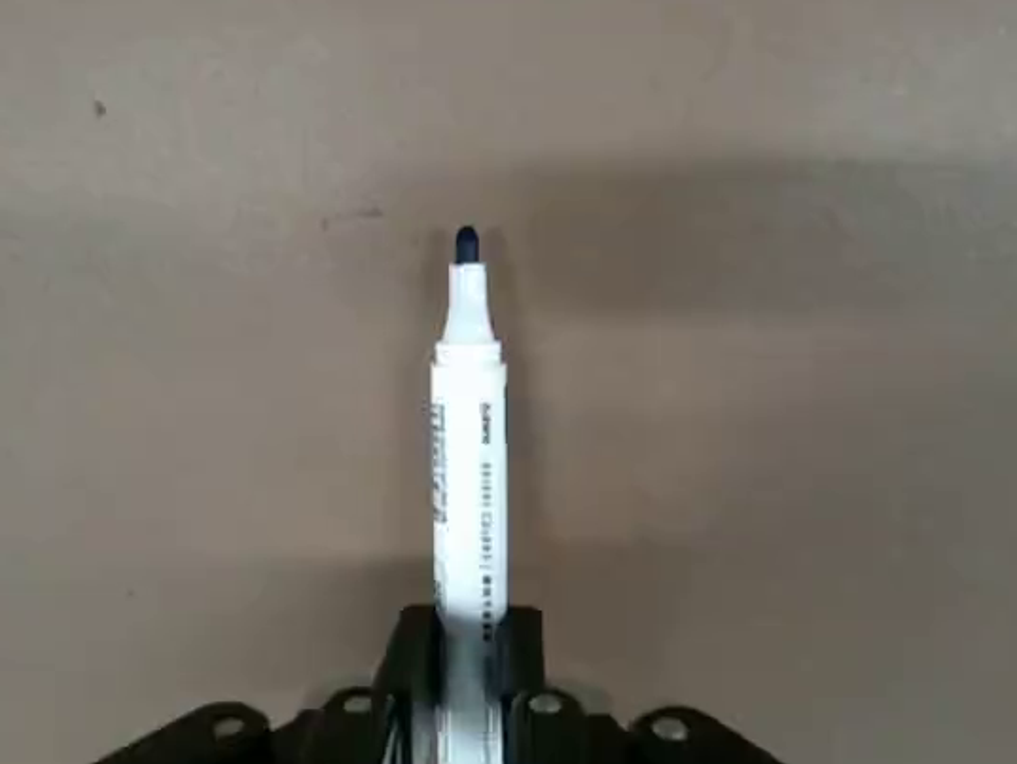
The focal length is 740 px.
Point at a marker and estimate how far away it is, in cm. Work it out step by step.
Pixel: (468, 370)
Edge pixels: (434, 540), (506, 540)
Span in the image = 506 - 434 = 72 px
True span ≈ 1.4 cm
Distance from the camera = focal length × true span / span in the image = 740 × 1.4 / 72 = 14.4 cm
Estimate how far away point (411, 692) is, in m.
0.12
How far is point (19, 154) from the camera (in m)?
0.14
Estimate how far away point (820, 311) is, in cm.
14.9
